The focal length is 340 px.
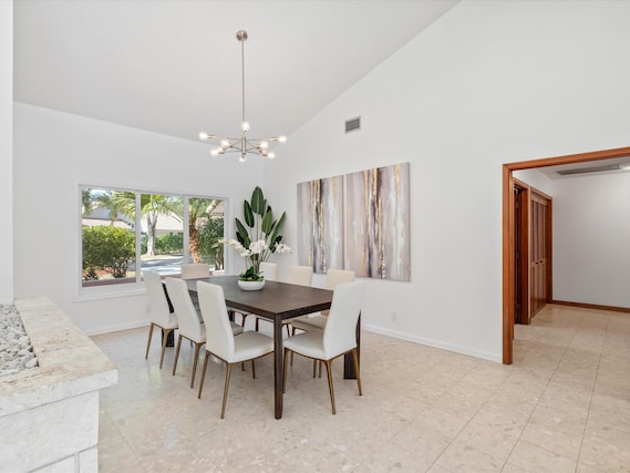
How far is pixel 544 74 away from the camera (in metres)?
3.18

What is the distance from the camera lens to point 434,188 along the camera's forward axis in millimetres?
3941

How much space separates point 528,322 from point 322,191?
3575 mm

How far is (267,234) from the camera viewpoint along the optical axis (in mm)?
5836

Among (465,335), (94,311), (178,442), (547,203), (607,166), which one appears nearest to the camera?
(178,442)

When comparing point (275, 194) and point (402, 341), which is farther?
point (275, 194)

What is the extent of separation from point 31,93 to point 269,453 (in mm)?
4412

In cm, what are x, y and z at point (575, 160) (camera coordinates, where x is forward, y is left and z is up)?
(304, -230, 68)

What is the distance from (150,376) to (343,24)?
4057 mm

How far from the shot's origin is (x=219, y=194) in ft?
18.6

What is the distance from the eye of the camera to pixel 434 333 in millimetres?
3962

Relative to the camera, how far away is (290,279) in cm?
421

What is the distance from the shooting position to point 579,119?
9.86 ft

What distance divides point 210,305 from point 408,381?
1.84 meters

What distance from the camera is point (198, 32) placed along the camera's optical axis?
3410mm

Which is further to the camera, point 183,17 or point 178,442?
point 183,17

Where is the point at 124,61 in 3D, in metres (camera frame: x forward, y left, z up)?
(3.58, 2.00, 1.84)

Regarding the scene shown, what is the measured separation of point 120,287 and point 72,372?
433 centimetres

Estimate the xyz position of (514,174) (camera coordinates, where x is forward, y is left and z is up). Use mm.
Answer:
(4580, -2664, 828)

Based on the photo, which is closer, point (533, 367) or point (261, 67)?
point (533, 367)

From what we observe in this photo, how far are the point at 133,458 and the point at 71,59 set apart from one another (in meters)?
3.67

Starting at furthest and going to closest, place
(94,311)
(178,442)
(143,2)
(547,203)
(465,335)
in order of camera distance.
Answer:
(547,203) > (94,311) > (465,335) > (143,2) > (178,442)

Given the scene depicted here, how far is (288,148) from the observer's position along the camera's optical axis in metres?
5.73
